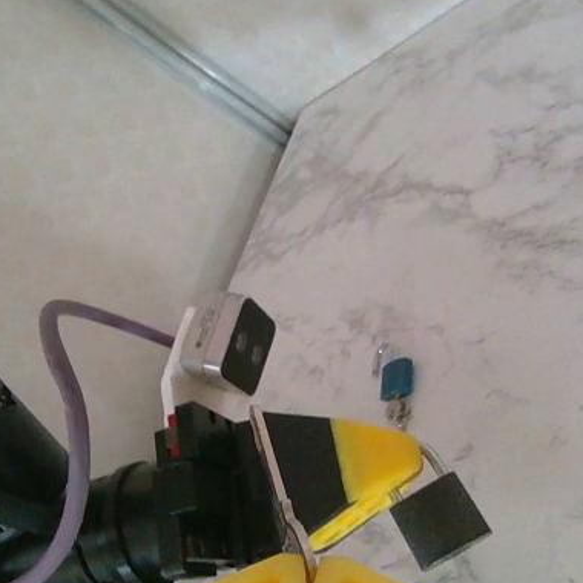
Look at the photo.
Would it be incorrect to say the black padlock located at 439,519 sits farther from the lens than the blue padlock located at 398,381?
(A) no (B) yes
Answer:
B
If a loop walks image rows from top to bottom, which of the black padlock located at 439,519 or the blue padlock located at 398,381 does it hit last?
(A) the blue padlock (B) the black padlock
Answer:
B
